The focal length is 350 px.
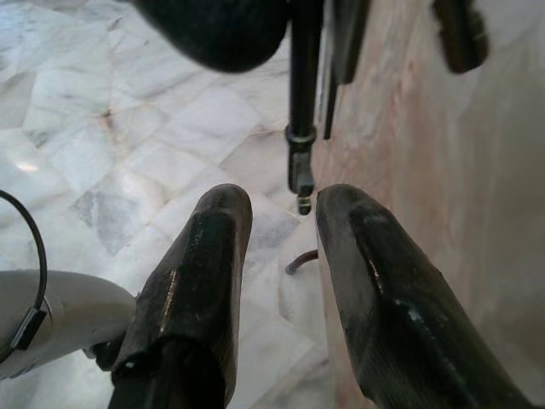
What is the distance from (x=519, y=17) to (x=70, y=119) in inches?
57.04

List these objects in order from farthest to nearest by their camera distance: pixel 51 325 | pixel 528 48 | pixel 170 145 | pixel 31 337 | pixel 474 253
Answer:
pixel 170 145, pixel 51 325, pixel 31 337, pixel 474 253, pixel 528 48

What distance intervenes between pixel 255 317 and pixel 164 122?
780 millimetres

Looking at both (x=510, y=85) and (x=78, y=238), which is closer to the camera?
(x=510, y=85)

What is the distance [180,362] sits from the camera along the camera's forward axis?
9.1 centimetres

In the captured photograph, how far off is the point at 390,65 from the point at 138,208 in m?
0.93

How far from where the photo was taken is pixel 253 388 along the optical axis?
0.78 metres

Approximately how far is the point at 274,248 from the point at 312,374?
12.93 inches

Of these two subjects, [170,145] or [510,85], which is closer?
[510,85]

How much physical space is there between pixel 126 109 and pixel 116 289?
1043 mm

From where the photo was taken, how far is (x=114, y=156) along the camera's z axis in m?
1.17

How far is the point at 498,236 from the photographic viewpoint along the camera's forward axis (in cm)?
14.6

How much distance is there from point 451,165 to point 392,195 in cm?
8.6

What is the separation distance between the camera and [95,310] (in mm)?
370

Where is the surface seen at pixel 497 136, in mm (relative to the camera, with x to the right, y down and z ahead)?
(98, -28, 147)

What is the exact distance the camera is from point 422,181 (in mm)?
216

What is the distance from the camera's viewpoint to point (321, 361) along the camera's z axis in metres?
0.81

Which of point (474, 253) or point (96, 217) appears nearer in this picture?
point (474, 253)

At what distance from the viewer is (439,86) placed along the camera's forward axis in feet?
0.64

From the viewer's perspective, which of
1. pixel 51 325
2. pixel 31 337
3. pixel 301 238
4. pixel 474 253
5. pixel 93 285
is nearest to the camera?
pixel 474 253

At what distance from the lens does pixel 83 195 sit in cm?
108.2

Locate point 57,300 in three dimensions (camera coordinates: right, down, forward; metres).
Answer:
(-0.198, 0.092, 0.315)

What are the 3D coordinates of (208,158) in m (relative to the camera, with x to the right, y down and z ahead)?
(-0.212, -0.140, 1.141)
